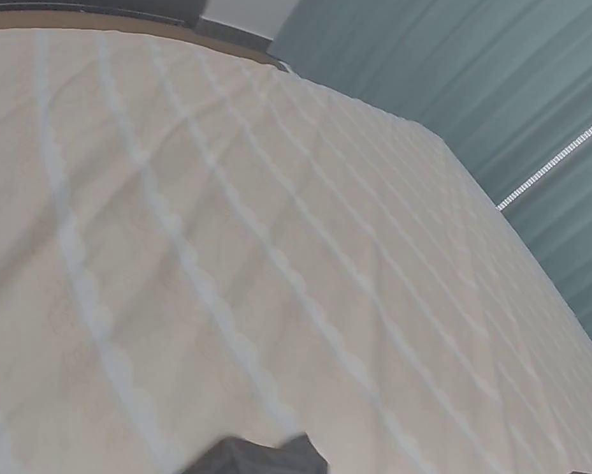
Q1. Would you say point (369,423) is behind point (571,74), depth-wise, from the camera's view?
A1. no

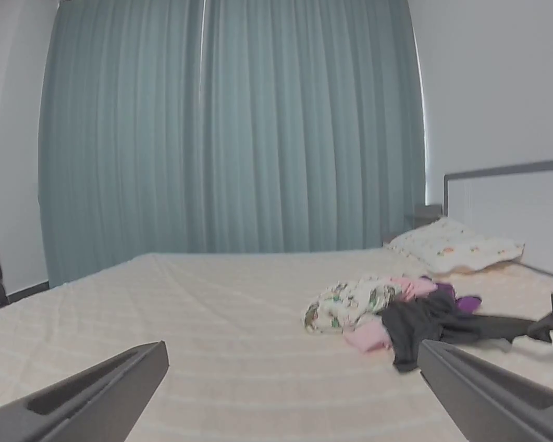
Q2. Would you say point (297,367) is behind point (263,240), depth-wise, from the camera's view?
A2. no

